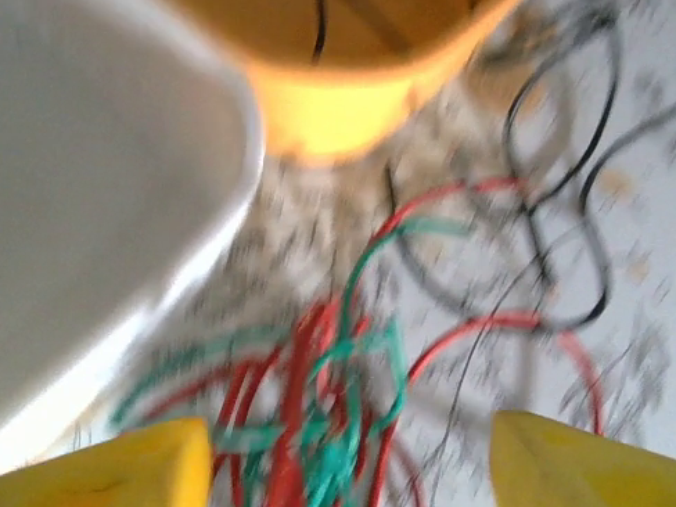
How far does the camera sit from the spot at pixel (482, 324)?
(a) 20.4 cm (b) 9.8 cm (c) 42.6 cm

(a)

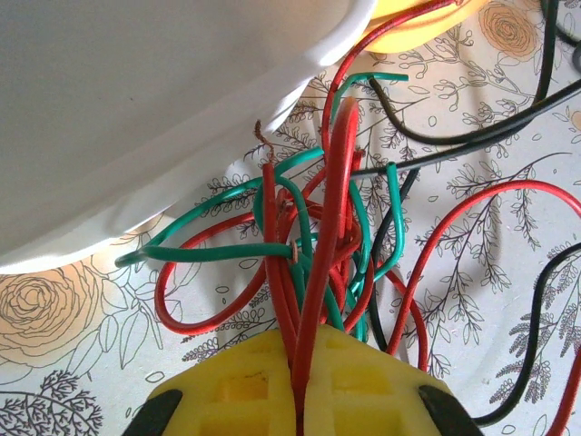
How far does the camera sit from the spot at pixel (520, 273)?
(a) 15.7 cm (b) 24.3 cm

(a)

